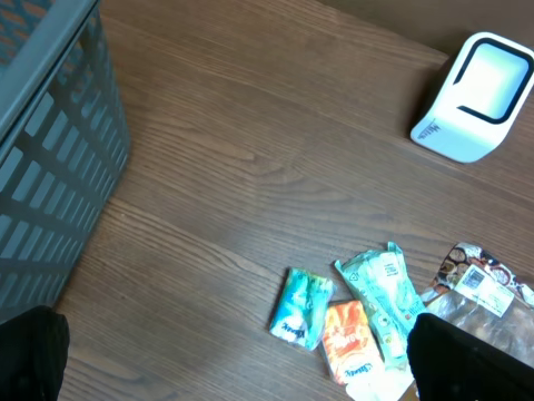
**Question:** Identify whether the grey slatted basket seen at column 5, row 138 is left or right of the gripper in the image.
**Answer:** Left.

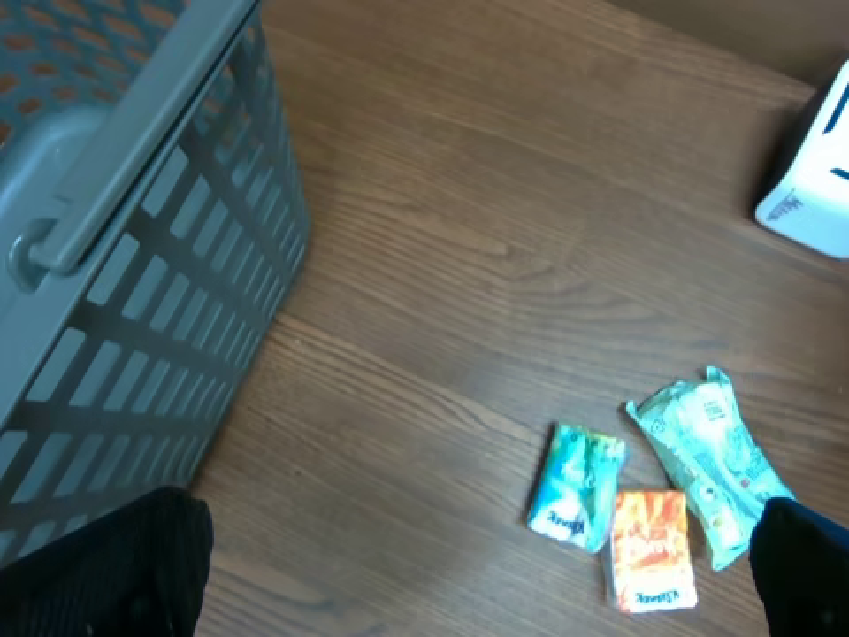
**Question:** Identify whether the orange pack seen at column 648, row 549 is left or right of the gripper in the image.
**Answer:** Right.

